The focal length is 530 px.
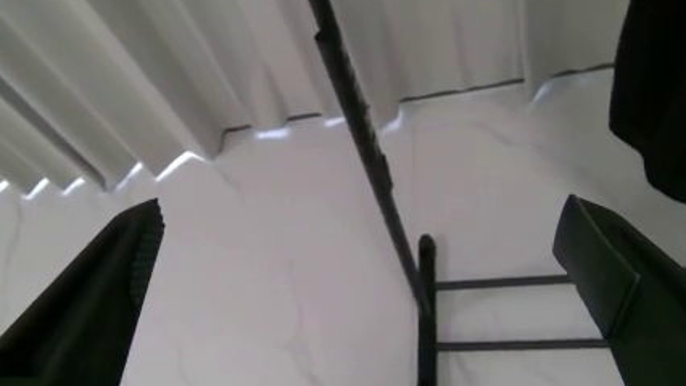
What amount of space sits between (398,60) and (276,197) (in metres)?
0.488

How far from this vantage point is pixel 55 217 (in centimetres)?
160.3

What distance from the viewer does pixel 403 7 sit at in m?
1.288

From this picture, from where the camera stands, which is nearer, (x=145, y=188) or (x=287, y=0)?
(x=287, y=0)

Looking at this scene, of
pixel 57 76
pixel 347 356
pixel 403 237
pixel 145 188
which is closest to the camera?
pixel 403 237

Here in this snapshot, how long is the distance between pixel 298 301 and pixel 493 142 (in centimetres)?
63.4

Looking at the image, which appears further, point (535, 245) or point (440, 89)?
point (440, 89)

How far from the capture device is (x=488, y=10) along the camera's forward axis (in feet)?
4.232

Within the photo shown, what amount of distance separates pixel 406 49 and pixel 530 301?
2.301 feet

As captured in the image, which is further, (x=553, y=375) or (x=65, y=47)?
(x=65, y=47)

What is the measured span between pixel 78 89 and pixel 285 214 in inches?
24.76

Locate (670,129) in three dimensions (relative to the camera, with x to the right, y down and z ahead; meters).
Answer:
(0.439, -0.084, 0.727)

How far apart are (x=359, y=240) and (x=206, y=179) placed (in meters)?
0.535

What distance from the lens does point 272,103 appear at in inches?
60.35

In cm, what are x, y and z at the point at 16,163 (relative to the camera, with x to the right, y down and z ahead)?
(-104.2, -9.5, 162.6)

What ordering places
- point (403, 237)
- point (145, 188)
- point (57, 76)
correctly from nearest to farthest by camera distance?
1. point (403, 237)
2. point (57, 76)
3. point (145, 188)

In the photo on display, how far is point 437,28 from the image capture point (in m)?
1.334

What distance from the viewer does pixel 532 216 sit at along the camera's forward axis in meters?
1.209

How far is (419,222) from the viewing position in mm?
1275

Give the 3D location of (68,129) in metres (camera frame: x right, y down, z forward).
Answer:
(-0.771, -0.178, 1.445)

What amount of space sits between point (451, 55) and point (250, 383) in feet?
3.147

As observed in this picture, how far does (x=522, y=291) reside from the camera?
3.630ft

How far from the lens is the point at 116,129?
1.449 m
